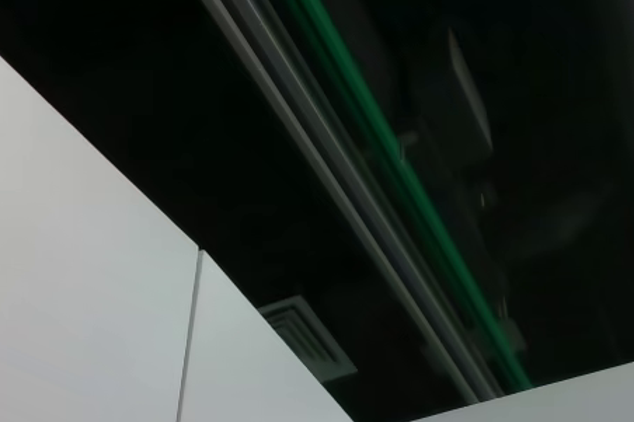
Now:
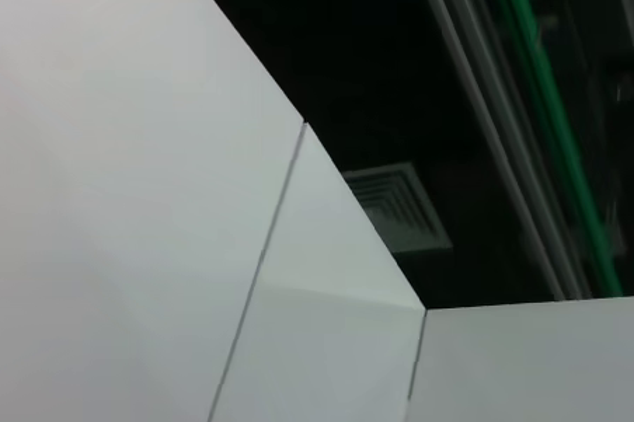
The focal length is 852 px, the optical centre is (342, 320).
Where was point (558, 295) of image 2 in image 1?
[472, 399]
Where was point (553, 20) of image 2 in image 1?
[413, 136]
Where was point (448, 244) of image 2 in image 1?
[353, 369]
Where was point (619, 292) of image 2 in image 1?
[529, 385]
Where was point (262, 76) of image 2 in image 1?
[146, 207]
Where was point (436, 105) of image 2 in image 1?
[316, 235]
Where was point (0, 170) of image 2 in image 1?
out of view
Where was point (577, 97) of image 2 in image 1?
[448, 205]
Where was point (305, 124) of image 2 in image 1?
[201, 251]
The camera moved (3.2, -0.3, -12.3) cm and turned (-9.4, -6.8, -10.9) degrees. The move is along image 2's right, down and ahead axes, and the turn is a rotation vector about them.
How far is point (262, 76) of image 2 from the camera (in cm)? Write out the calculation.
Match in image 1: (146, 207)
Lens distortion: small
Without the rotation = (146, 207) rotated by (9.4, 6.8, 10.9) degrees = (283, 38)
Disparity in y = 38 − 76 = -38 px
Pixels from centre = 38 − 320 = -282 px
Depth = (focal length × move down − pixels from centre × move ahead) / disparity = (852 × (-0.3) − (-282) × (-12.3)) / (-38) = (-255.6 − 3468.6) / (-38) = -3724.2 / (-38) = 98.0 cm
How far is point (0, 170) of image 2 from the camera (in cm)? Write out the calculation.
Match in image 1: out of view, so can't triangulate
Depth by eye ≈ 62.8 cm
